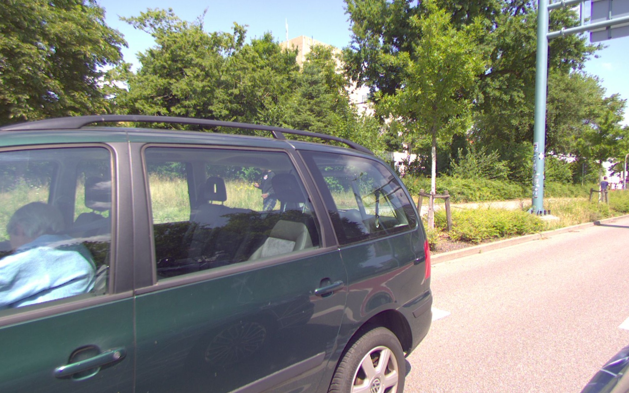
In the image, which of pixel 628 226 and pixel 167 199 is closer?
pixel 167 199

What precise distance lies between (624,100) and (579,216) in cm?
3061

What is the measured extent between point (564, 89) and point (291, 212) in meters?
37.0

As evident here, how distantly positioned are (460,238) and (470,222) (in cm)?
45

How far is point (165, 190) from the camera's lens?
1628 mm

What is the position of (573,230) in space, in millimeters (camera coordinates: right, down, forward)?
(7970, 994, 12198)

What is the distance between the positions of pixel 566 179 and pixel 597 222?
2364cm

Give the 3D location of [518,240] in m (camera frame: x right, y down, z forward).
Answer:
(5.03, 1.04, 9.75)

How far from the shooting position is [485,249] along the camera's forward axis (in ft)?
27.9

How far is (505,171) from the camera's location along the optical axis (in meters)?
24.3

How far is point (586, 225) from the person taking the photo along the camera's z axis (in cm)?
1323

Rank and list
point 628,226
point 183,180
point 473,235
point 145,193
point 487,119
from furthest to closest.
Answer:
point 487,119
point 628,226
point 473,235
point 183,180
point 145,193

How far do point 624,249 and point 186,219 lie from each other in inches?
390

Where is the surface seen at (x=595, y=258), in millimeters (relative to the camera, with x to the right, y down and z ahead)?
(5469, 1156, 7748)

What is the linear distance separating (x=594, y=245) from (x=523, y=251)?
2.29 m

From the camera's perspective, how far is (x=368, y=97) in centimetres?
910

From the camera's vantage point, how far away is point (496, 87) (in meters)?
23.6

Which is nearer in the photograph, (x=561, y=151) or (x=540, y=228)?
(x=540, y=228)

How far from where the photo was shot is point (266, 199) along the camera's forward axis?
2102mm

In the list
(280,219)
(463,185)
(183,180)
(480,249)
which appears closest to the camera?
(183,180)

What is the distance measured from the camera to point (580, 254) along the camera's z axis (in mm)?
8248

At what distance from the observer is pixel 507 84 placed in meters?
23.6

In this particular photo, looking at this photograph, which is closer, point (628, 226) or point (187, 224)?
point (187, 224)
